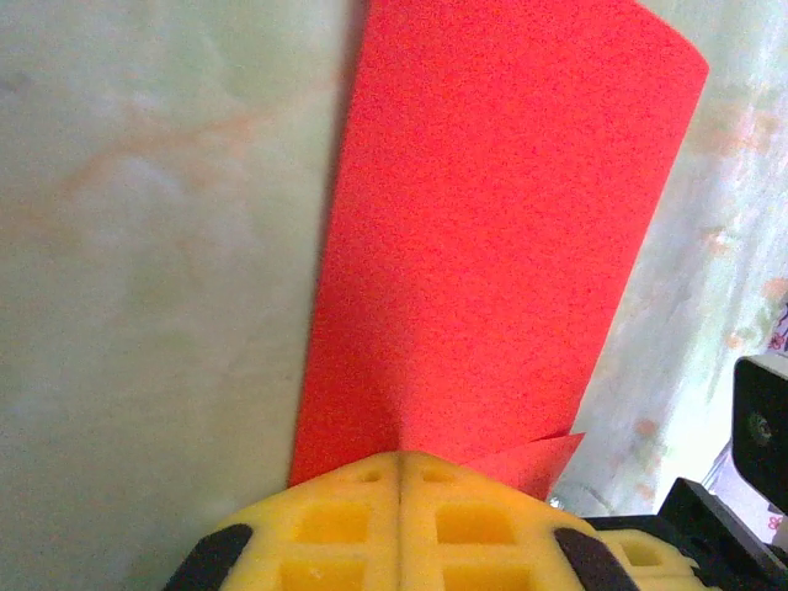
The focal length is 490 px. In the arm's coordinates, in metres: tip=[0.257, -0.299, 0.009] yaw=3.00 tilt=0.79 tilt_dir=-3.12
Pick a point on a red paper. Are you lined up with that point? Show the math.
Red paper: pixel (515, 129)
Where the gripper would land if lowered vertically: (399, 446)
Offset right in the image ≈ 0.024 m
Offset up in the image ≈ 0.058 m
Image right, in the arm's axes = (cos(yaw), sin(yaw)) = (cos(3.00), sin(3.00)) = (-0.990, 0.141)
Image up, in the arm's axes = (-sin(yaw), cos(yaw)) = (-0.141, -0.990)
Move = offset right * image right + offset up * image up = 0.024 * (-0.990, 0.141) + 0.058 * (-0.141, -0.990) = (-0.032, -0.054) m
Goal = tip + move = (0.257, -0.299) + (-0.032, -0.054) = (0.225, -0.353) m
Length of the move = sqrt((-0.032)^2 + (-0.054)^2) = 0.063 m
Lined up (within 0.02 m)? 0.063 >= 0.02, so no
